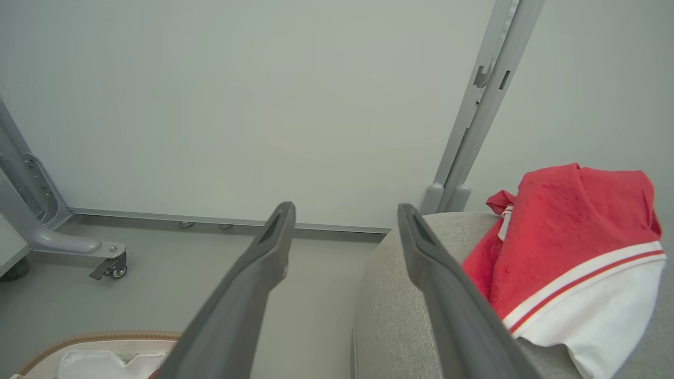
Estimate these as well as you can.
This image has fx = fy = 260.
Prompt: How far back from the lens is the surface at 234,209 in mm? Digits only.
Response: 659

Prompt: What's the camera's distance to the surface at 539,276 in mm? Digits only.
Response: 216

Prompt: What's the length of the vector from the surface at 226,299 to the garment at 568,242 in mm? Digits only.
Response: 276

